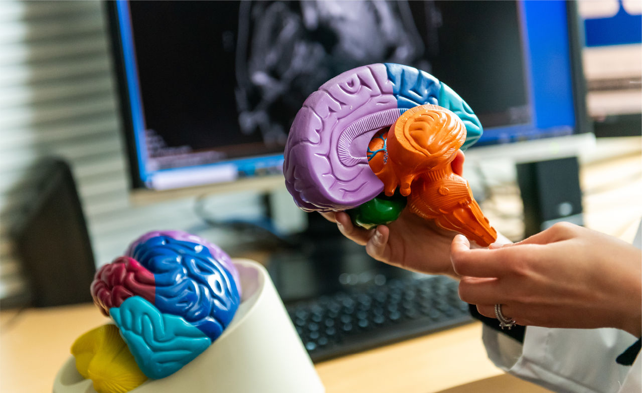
(1) Before I do anything, I need to know how wide the second brain model seen at (385,150) is.
Solution: 13.0 centimeters
(2) Before I do anything, I need to know how wide the speaker seen at (55,239) is.
Solution: 8.9 centimeters
(3) Need the speaker seen at (55,239)'s length.
Solution: 17.3 centimeters
